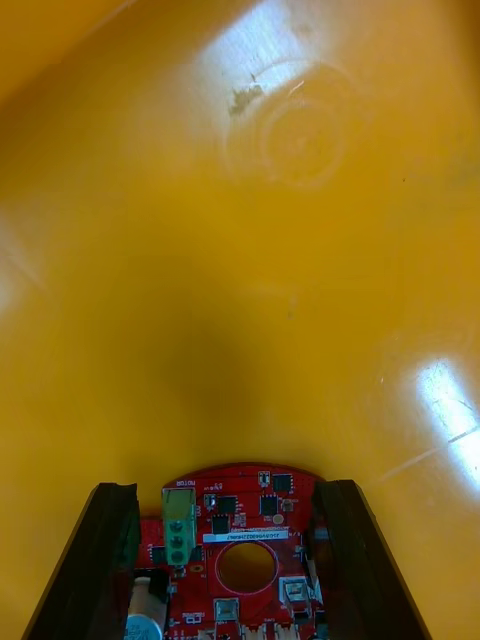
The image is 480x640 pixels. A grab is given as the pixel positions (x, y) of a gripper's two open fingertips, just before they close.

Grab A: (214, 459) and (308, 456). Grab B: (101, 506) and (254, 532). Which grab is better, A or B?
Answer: B

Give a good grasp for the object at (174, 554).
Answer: [[105, 530], [254, 516]]

